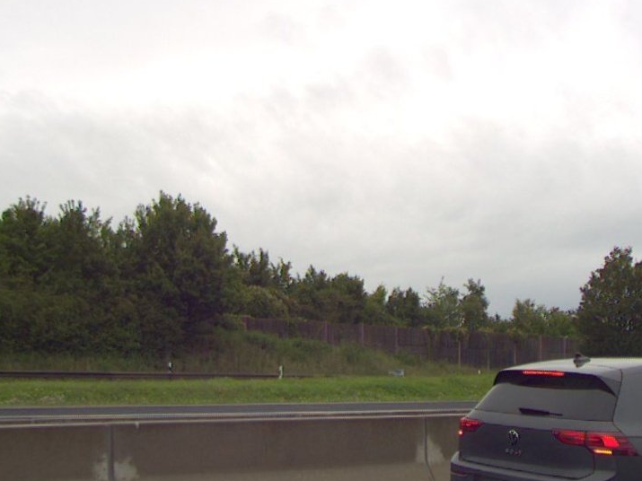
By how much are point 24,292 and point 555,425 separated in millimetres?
49107

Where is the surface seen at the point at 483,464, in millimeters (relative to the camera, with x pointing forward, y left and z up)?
(5804, -1073, -1429)

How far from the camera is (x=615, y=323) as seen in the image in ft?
186

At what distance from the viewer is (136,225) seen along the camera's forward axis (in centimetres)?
5896

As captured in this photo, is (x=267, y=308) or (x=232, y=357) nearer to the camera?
(x=232, y=357)

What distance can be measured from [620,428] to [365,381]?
26.0 m

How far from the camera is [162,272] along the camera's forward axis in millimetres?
55581

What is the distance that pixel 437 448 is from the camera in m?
6.11

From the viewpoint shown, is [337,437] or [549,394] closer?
[549,394]

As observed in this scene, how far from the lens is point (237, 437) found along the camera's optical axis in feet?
26.7

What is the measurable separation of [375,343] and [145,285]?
25.2 m

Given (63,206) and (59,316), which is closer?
(59,316)

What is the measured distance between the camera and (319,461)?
336 inches

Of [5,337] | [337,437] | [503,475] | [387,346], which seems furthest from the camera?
[387,346]

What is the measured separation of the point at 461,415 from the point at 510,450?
480mm

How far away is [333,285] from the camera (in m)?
74.2

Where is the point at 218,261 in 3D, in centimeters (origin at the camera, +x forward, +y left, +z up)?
(5904, 687, -137)

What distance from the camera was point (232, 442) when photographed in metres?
8.06

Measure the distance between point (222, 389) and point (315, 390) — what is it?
302cm

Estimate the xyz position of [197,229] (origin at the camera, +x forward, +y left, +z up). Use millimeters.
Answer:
(57857, 8173, 682)

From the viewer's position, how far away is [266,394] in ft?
88.7

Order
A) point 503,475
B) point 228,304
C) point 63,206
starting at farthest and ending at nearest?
point 228,304, point 63,206, point 503,475

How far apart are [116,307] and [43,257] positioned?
5.26 m
